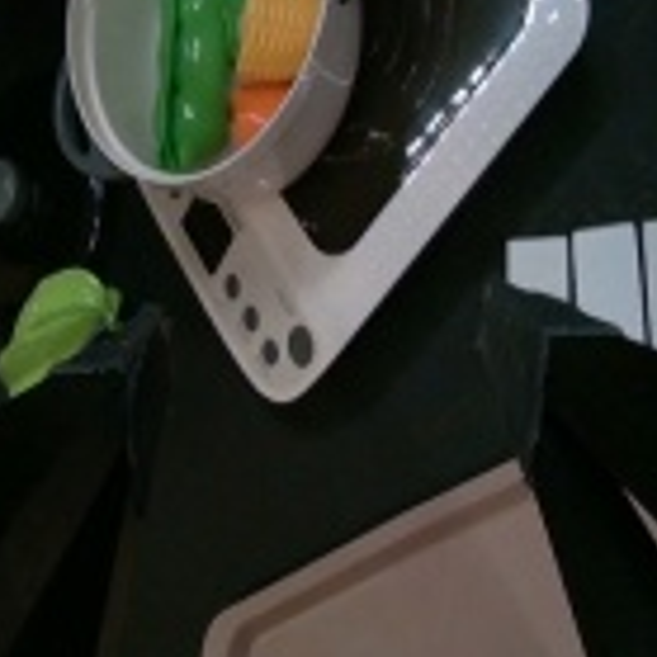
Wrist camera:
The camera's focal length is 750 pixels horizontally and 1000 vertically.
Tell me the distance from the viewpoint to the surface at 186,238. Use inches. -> It's roughly 12.9 inches from the lens.
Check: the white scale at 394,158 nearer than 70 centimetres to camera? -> Yes
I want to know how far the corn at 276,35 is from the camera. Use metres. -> Roughly 0.272 metres from the viewpoint.
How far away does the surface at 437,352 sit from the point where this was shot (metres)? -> It's 0.300 metres away.
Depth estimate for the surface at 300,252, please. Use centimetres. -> It's about 30.4 centimetres away.
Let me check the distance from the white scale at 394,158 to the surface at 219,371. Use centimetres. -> I get 10.8 centimetres.
